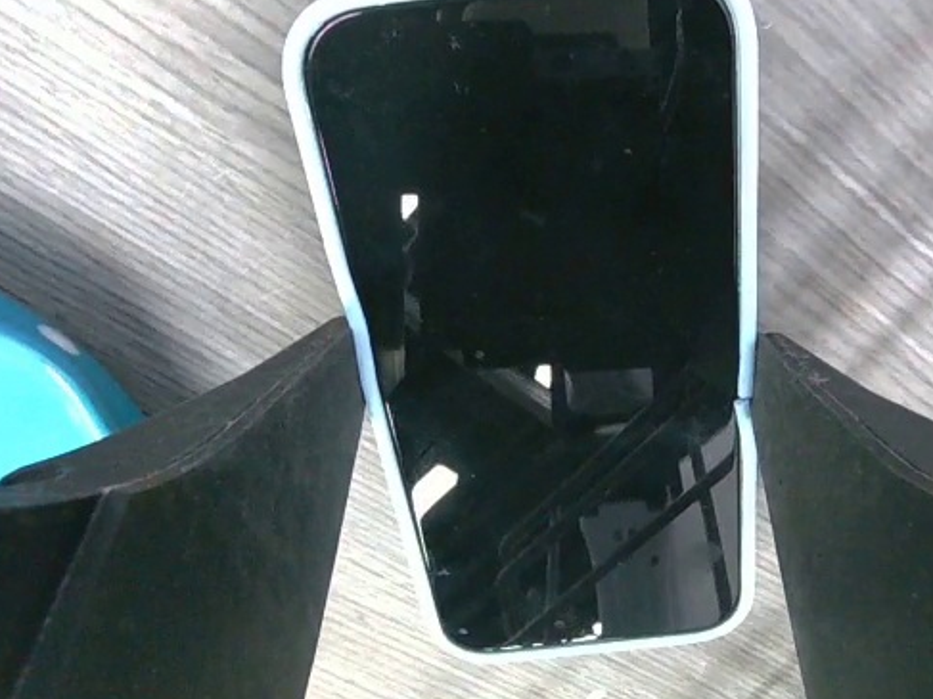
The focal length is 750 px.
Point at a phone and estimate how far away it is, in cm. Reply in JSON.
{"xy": [527, 135], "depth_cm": 12.5}
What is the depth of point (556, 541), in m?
0.159
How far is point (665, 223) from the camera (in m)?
0.133
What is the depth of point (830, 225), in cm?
15.3
